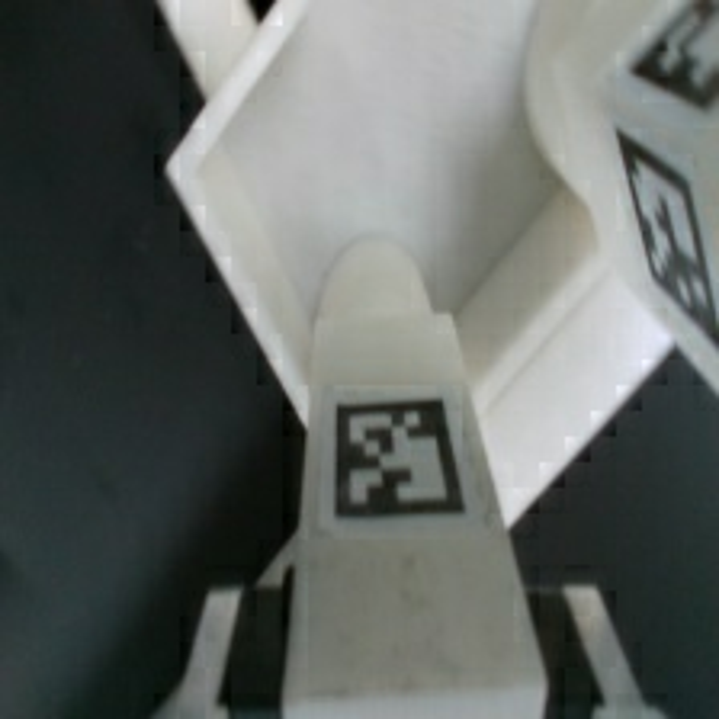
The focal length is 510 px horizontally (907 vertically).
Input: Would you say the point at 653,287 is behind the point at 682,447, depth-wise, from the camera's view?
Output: Nope
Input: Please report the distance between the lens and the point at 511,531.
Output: About 17.2cm
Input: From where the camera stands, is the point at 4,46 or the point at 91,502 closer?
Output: The point at 4,46
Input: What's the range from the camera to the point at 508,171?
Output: About 14.1cm
